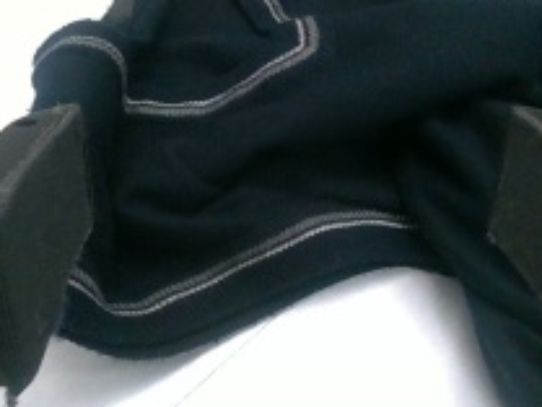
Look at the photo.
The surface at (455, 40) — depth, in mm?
262
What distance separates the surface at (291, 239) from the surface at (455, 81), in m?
0.105
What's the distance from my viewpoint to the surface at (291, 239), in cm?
23.6
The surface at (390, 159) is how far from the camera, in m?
0.267
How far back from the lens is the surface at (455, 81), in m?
0.257
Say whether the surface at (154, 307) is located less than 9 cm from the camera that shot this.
Nope
